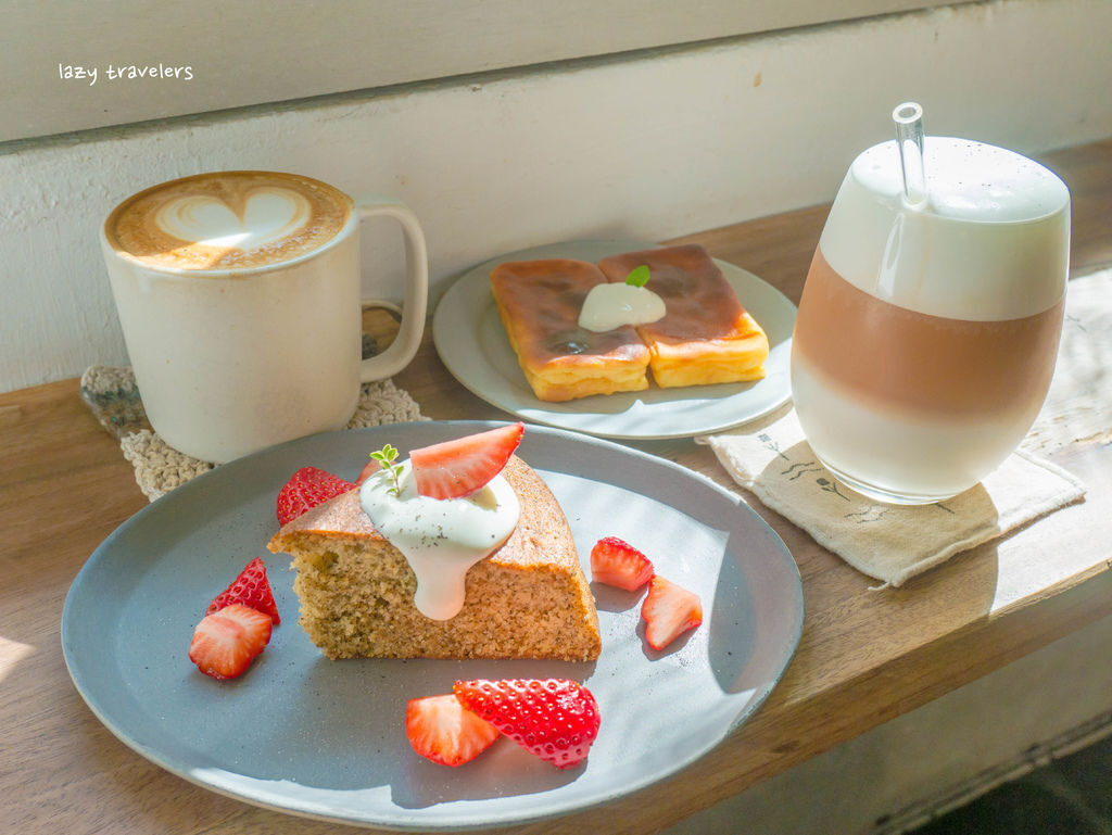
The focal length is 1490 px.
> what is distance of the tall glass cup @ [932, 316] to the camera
Approx. 18.3 in.
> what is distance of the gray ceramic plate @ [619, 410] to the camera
Approx. 22.3 in.
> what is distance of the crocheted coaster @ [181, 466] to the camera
Approx. 21.0 in.
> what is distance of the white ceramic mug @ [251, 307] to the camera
Approx. 19.4 in.
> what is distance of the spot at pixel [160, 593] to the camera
Approx. 18.9 in.
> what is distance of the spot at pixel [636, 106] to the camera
Approx. 26.0 in.
